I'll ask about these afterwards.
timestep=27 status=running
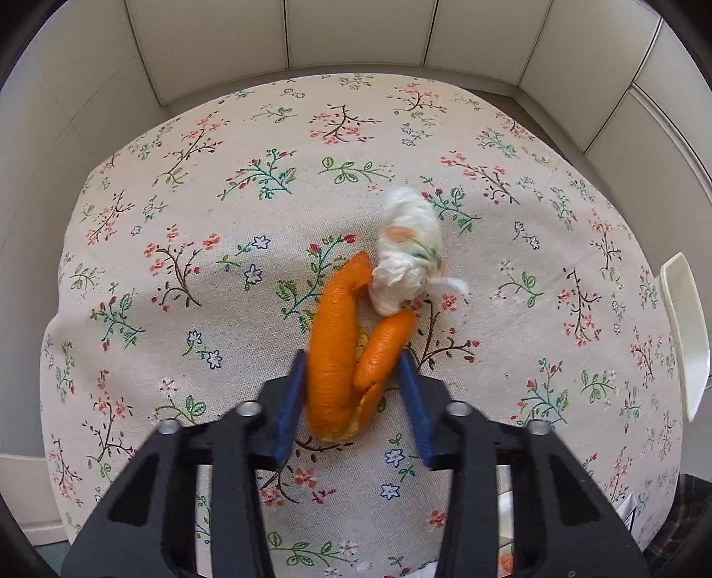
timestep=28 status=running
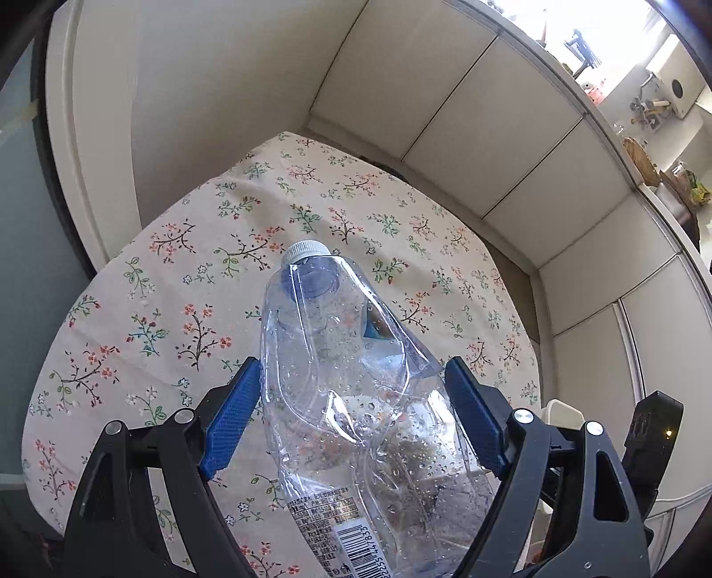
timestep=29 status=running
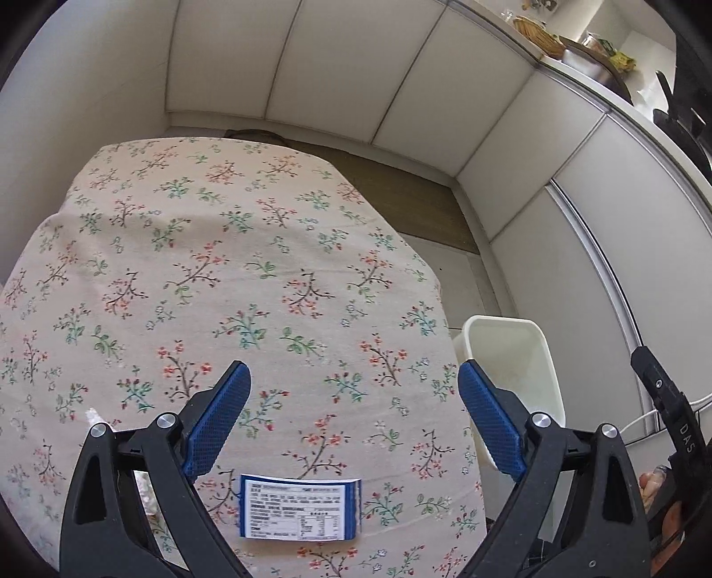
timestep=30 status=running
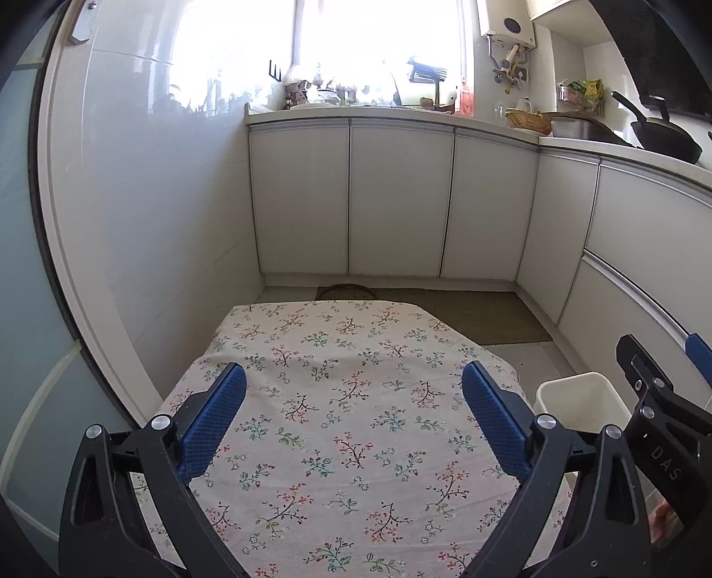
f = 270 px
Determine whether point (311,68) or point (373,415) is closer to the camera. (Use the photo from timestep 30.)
Point (373,415)

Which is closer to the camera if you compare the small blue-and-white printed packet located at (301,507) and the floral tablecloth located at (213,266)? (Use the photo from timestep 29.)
The small blue-and-white printed packet

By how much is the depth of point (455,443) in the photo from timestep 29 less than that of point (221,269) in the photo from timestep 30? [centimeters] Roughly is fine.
59 centimetres

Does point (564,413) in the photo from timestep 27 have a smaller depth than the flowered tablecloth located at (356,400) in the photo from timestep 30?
Yes

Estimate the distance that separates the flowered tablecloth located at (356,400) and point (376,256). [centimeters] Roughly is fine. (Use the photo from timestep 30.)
81 centimetres

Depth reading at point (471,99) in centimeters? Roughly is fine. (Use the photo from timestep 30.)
123 centimetres

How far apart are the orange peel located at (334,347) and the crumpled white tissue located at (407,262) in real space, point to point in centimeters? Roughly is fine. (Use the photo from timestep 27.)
5 centimetres

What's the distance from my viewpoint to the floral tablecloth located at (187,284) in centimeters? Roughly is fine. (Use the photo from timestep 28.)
23 centimetres

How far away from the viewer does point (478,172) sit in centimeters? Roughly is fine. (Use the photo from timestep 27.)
17 centimetres

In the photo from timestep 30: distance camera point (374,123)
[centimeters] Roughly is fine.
89 centimetres

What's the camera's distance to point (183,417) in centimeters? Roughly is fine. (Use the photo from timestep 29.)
7 centimetres

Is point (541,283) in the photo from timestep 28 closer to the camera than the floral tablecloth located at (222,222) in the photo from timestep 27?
No

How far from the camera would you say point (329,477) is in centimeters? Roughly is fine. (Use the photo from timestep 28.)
12 centimetres

